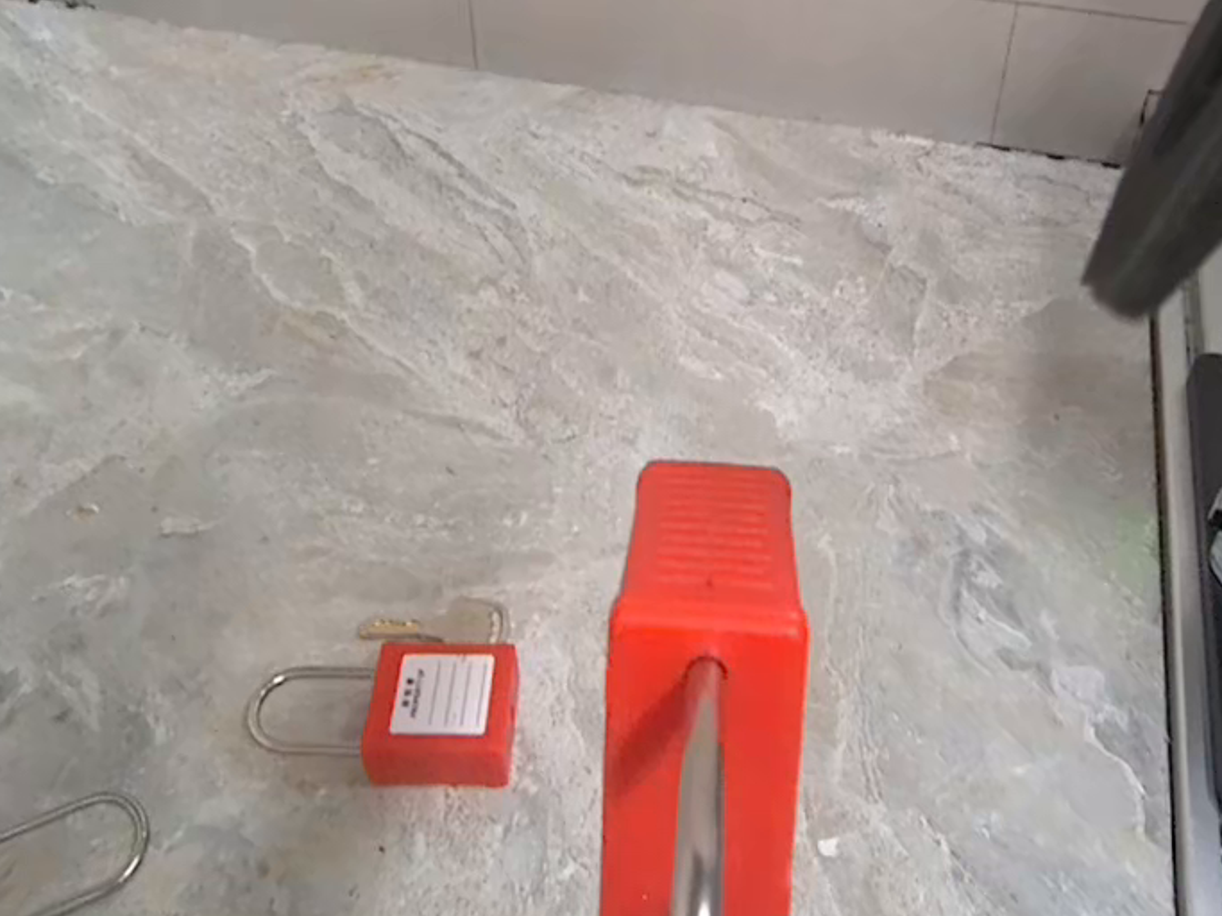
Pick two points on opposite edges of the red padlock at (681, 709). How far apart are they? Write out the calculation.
Real size ≈ 2.0 cm
Edge pixels: (607, 705), (802, 717)
Apparent size = sqrt((802 - 607)^2 + (717 - 705)^2) = 195 px
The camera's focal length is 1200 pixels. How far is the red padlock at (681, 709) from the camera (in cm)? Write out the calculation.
Distance from the camera = focal length * real size / apparent size = 1200 * 2.0 / 195 = 12.3 cm
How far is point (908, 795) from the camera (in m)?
0.38
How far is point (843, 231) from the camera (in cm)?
59.4
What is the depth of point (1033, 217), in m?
0.60
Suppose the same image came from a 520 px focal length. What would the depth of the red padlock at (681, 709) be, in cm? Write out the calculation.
Distance from the camera = focal length * real size / apparent size = 520 * 2.0 / 195 = 5.3 cm
